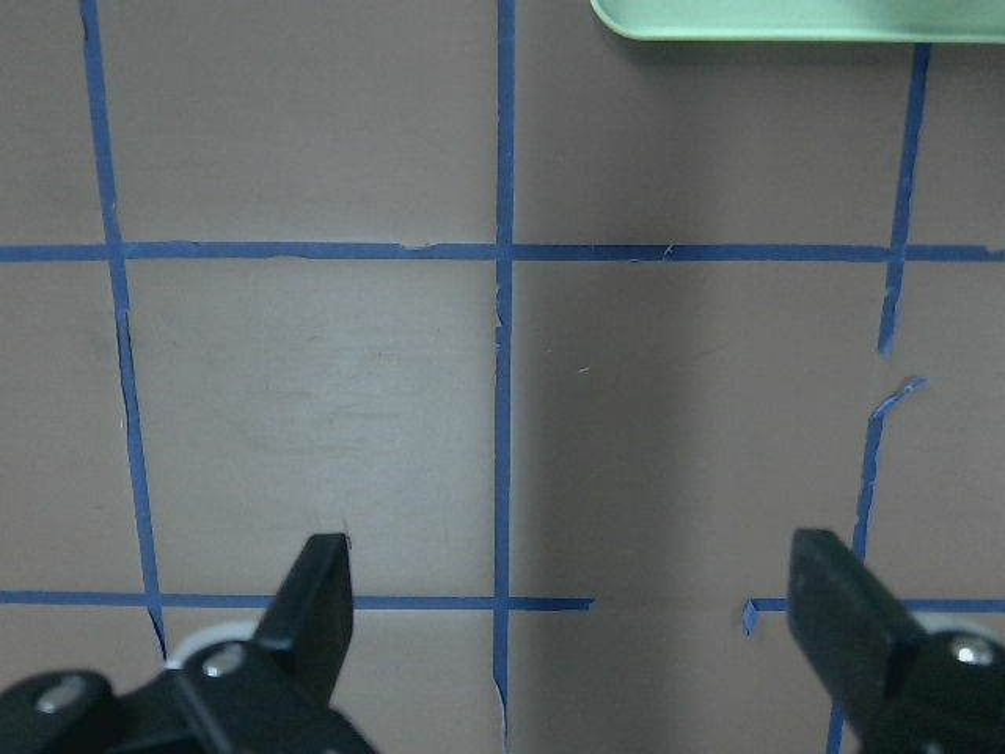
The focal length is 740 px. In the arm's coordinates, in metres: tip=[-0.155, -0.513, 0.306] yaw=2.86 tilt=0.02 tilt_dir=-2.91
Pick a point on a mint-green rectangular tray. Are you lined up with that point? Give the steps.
Mint-green rectangular tray: pixel (895, 27)
Where the gripper would land: (539, 341)
Offset right in the image ≈ 0.202 m
Offset up in the image ≈ 0.175 m
Image right, in the arm's axes = (cos(yaw), sin(yaw)) = (cos(2.86), sin(2.86)) = (-0.961, 0.278)
Image up, in the arm's axes = (-sin(yaw), cos(yaw)) = (-0.278, -0.961)
Move = offset right × image right + offset up × image up = 0.202 × (-0.961, 0.278) + 0.175 × (-0.278, -0.961) = (-0.243, -0.112) m
Target = tip + move = (-0.155, -0.513) + (-0.243, -0.112) = (-0.398, -0.625) m
Length of the move = √((-0.243)² + (-0.112)²) = 0.268 m
Lined up (within 0.02 m)? 0.268 ≥ 0.02, so no
